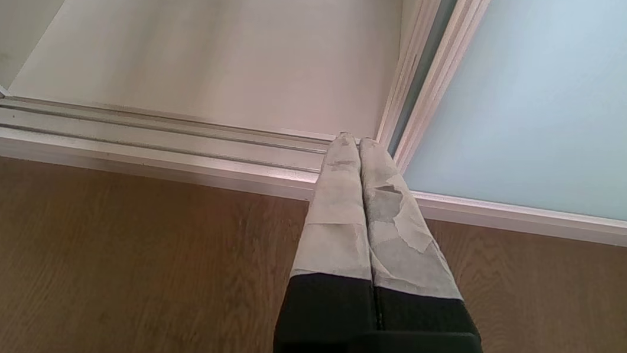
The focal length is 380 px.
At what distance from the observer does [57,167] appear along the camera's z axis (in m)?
0.712

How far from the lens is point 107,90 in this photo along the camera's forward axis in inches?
27.75

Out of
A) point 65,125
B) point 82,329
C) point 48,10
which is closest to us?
point 82,329

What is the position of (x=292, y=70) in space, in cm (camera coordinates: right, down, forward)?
(-4.0, -20.5, 73.2)

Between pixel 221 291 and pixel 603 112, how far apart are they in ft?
1.895

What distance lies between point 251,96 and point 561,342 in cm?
67.9

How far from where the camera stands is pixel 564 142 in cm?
45.3

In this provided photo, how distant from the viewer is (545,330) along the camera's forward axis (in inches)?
24.69

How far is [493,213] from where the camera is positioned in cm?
64.2

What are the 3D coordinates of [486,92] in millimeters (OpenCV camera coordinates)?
(181, -88, 392)

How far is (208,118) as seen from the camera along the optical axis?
688 mm

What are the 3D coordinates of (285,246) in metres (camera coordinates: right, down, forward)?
(-0.047, 0.120, 0.664)

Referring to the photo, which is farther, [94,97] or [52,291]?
[94,97]

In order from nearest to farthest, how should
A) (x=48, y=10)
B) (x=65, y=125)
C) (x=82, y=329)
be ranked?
(x=82, y=329)
(x=65, y=125)
(x=48, y=10)

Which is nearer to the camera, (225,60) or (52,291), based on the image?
(52,291)

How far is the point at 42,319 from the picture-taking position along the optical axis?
0.607 m

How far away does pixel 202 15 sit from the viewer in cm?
78.0

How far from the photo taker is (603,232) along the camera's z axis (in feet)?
2.142

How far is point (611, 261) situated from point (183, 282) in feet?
2.482

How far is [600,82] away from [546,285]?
0.426 meters

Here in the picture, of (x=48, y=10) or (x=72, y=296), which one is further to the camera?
(x=48, y=10)

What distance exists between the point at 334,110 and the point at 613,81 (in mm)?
425

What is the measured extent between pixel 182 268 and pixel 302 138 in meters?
0.301
